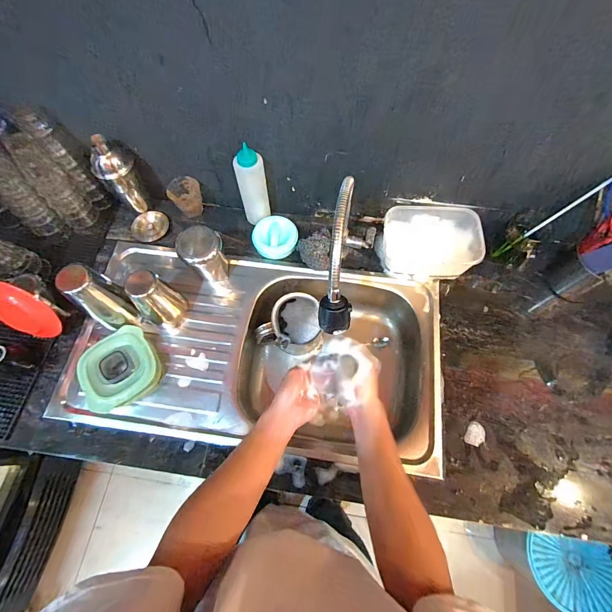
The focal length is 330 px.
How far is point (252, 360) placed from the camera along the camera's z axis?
2.407 feet

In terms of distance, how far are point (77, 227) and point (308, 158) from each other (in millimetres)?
566

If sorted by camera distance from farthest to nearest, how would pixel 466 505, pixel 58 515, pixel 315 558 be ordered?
pixel 58 515
pixel 466 505
pixel 315 558

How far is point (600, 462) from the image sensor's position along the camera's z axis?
594mm

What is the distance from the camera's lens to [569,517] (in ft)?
1.84

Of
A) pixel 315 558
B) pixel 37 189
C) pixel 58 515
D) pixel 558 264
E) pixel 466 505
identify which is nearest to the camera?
pixel 315 558

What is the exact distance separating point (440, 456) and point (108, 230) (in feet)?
2.95

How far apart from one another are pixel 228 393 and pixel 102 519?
3.895 feet

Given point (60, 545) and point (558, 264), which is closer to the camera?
point (558, 264)

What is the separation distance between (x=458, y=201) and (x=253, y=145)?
1.477 ft

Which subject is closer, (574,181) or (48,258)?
(574,181)

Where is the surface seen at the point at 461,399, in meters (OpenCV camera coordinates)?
(0.304, 0.183, 0.641)

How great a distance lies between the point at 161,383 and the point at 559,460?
0.76m

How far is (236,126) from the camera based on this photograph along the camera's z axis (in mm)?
635

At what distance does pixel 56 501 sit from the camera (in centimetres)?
120.7

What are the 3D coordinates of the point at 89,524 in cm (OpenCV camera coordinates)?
(-86.0, 87.1, 130.5)

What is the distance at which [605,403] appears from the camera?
63.7 cm

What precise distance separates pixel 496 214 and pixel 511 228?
0.140 ft

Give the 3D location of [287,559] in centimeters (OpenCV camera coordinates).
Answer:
(-2.3, 30.8, 39.7)

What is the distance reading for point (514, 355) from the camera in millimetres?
671

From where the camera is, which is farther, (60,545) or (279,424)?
(60,545)

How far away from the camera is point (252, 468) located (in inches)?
17.77

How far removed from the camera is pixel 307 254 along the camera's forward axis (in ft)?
2.39
